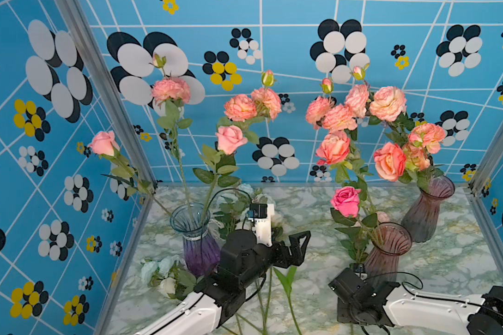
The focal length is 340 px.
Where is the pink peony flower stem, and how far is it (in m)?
(358, 99), 0.747 m
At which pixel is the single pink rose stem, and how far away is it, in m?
(390, 158), 0.687 m
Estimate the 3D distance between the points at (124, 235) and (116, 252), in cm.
7.3
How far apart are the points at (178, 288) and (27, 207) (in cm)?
39.4
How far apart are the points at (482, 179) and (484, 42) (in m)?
0.494
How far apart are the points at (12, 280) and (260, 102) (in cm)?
60.2
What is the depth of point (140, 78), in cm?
95.5
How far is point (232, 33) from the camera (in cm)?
87.5
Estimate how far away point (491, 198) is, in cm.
118.1
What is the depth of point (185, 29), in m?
0.864
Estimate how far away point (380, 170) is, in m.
0.703
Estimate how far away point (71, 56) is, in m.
0.843
